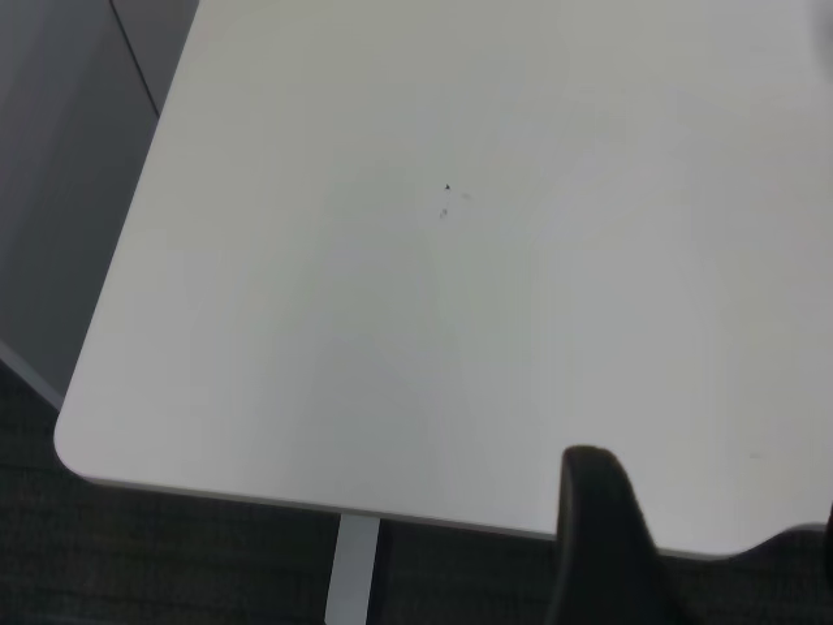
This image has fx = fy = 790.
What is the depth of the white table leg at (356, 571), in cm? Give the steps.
Physical size ≈ 6.6 cm
Edge pixels: (332, 568), (371, 574)
Size in the image = √((371 − 332)² + (574 − 568)²) = 39 px
Depth = focal length × physical size / size in the image = 790 × 6.6 / 39 = 133.7 cm
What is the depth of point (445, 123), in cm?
59.9
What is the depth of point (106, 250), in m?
1.062
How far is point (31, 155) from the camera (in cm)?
87.6
